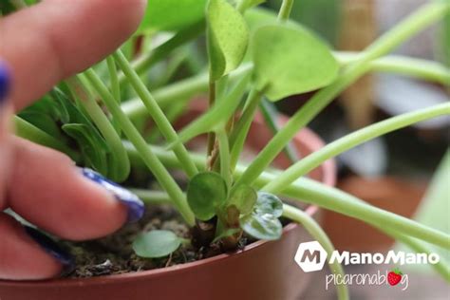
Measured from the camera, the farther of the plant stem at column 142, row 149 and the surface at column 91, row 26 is the plant stem at column 142, row 149.
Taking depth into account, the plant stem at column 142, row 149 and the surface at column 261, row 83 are 0.03 m apart.
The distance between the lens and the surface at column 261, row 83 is 0.19 m.
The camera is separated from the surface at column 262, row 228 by 0.20 m.
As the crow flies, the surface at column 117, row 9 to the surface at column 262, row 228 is 0.05 m.
